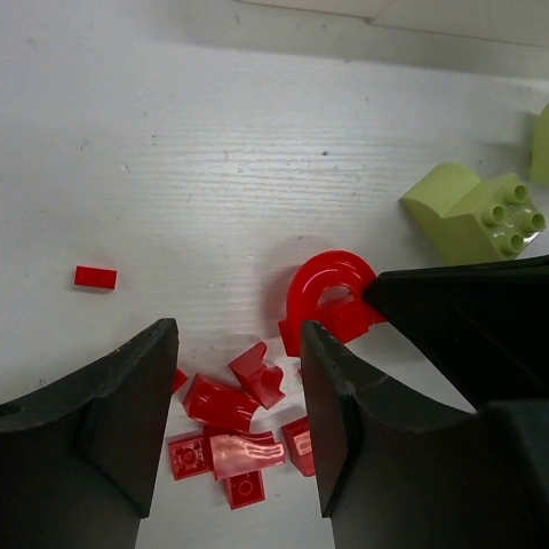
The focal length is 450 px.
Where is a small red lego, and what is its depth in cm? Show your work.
Position in the image: (245, 488)
Edge pixels: (226, 495), (262, 485)
Size in pixels = sqrt((262 - 226)^2 + (495 - 485)^2) = 37 px
True size ≈ 1.6 cm
Depth = focal length * true size / size in pixels = 450 * 1.6 / 37 = 19.5 cm
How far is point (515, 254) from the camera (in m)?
0.201
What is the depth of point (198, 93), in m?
0.199
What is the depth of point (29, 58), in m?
0.179
